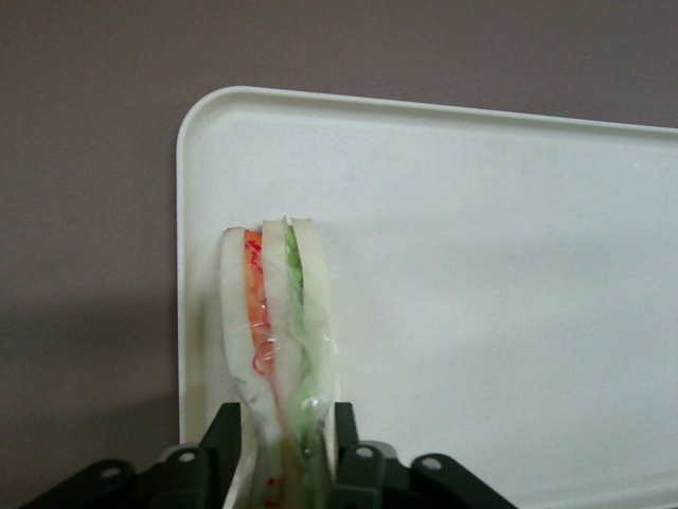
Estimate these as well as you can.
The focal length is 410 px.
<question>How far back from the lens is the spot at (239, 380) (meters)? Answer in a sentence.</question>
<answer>The spot at (239, 380) has a depth from the camera of 0.150 m.</answer>
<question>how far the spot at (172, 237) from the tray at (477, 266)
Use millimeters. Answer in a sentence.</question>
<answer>The actual distance between the spot at (172, 237) and the tray at (477, 266) is close to 181 mm.</answer>
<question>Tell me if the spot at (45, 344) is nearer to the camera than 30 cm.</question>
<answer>yes</answer>
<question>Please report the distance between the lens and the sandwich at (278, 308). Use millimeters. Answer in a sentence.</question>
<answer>Looking through the camera, the sandwich at (278, 308) is about 158 mm away.</answer>
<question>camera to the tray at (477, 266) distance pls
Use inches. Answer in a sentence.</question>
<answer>From the lens, the tray at (477, 266) is about 10.2 in away.</answer>
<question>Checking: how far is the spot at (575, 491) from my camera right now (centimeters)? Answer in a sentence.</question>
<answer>The z-distance from the camera to the spot at (575, 491) is 27.7 cm.</answer>
